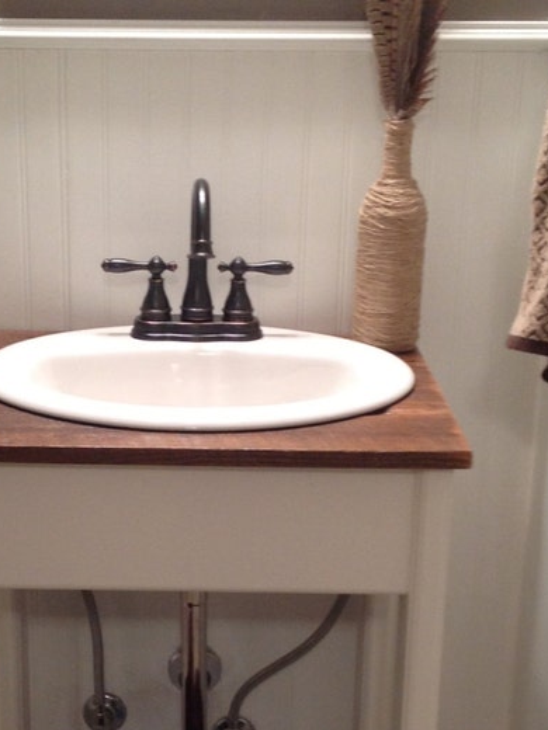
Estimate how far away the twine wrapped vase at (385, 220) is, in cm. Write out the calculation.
Endpoints: (400, 119), (383, 349)
Physical size ≈ 27.9 cm
Apparent size = √((400 - 383)² + (349 - 119)²) = 231 px
Focal length ≈ 1180 px
Depth = focal length × physical size / apparent size = 1180 × 27.9 / 231 = 142.5 cm
